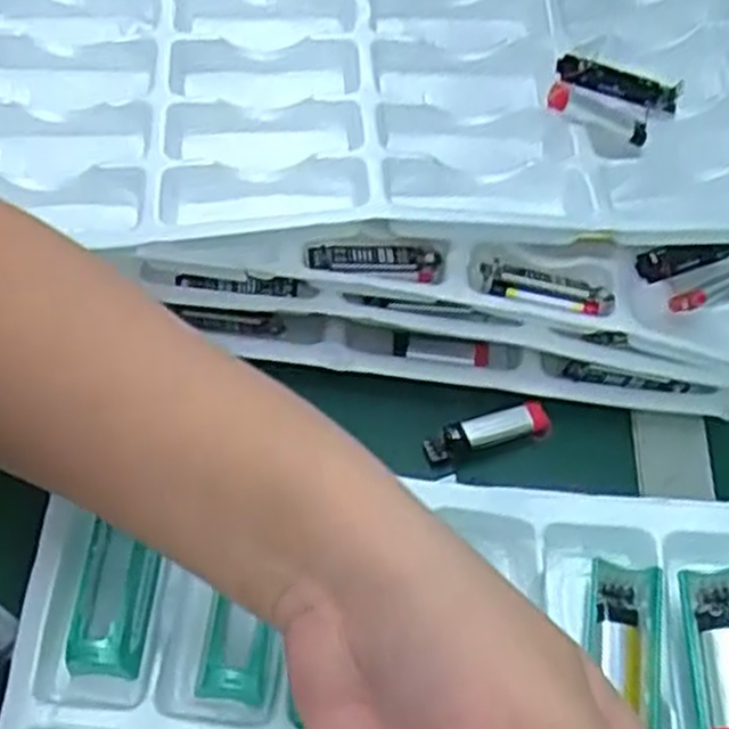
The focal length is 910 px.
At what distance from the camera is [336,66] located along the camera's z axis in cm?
55.0

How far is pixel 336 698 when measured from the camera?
24.0 centimetres

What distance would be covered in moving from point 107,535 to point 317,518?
0.467 ft

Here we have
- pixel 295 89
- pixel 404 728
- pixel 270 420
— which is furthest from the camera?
pixel 295 89

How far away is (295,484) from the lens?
265 millimetres

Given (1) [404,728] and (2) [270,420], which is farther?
(2) [270,420]

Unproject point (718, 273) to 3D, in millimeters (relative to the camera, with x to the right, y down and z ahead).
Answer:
(192, -46, 529)

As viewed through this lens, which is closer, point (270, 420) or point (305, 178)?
point (270, 420)

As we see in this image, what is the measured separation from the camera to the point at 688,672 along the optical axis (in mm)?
350

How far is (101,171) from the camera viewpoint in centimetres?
48.1

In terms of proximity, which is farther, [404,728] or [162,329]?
[162,329]

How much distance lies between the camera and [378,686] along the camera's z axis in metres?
0.226

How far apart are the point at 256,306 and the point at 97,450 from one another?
22.8 cm

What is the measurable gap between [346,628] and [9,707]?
0.164 metres

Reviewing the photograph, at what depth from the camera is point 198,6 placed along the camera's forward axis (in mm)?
569

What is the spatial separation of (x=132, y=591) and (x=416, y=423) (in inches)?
9.02

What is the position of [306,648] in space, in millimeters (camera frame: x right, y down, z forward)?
(-16, 79, 245)

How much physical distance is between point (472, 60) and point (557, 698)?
445 mm

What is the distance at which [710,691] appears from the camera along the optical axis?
0.346 metres

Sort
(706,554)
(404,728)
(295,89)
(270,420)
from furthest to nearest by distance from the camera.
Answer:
(295,89)
(706,554)
(270,420)
(404,728)

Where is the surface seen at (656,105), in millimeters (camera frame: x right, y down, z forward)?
(159, -138, 544)

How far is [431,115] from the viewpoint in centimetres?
53.8

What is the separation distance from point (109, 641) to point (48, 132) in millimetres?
312
